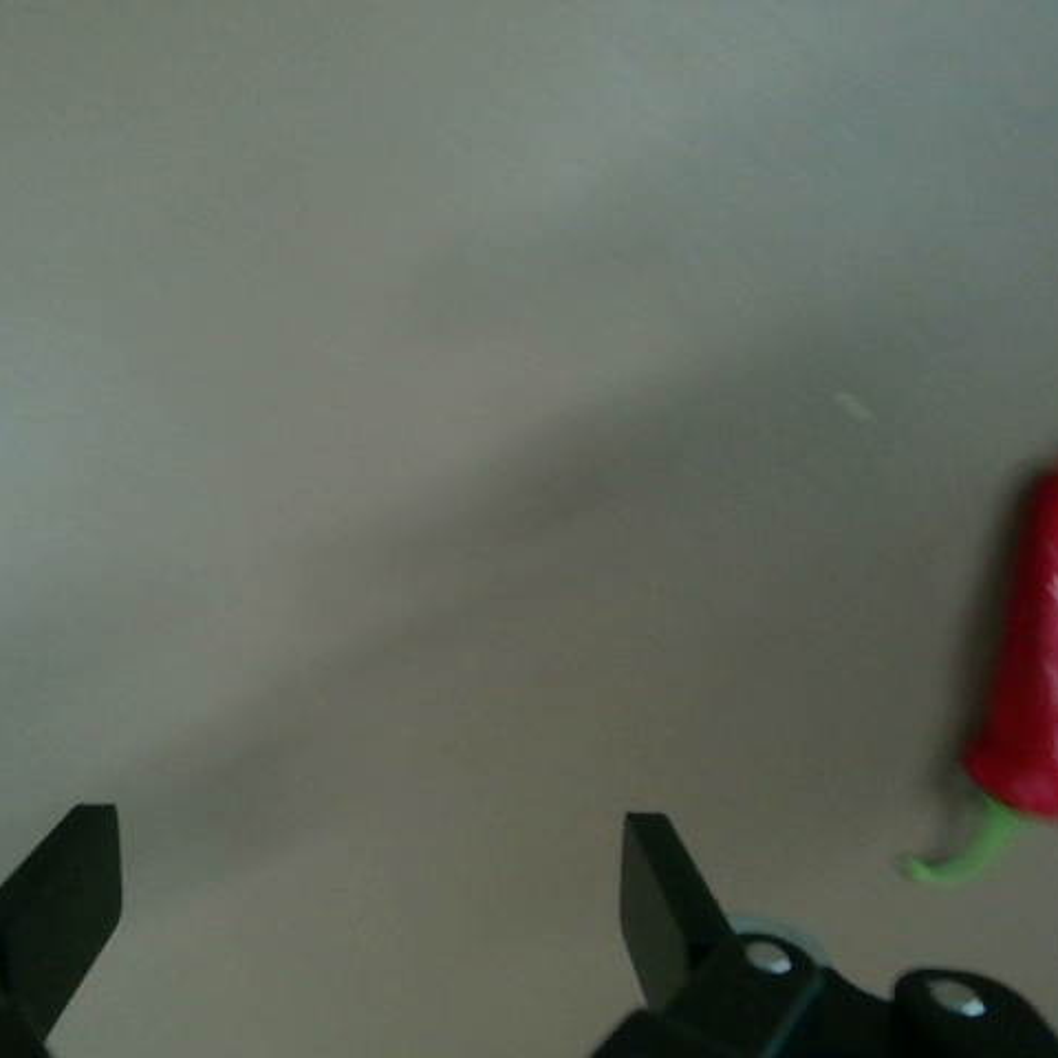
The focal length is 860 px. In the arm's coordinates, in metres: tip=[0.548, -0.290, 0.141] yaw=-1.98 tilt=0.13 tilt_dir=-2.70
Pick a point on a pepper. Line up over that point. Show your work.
Pepper: pixel (1039, 754)
Where the gripper would land: (356, 641)
Offset right in the picture ≈ 0.248 m
Offset up in the picture ≈ -0.048 m
Picture right, in the arm's axes = (cos(yaw), sin(yaw)) = (cos(-1.98), sin(-1.98)) = (-0.398, -0.917)
Picture up, in the arm's axes = (-sin(yaw), cos(yaw)) = (0.917, -0.398)
Move = offset right · picture right + offset up · picture up = 0.248 · (-0.398, -0.917) + (-0.048) · (0.917, -0.398) = (-0.143, -0.208) m
Goal = tip + move = (0.548, -0.290) + (-0.143, -0.208) = (0.405, -0.498) m
Distance to move = √((-0.143)² + (-0.208)²) = 0.252 m
Lined up already (within 0.02 m)? 0.252 ≥ 0.02, so no
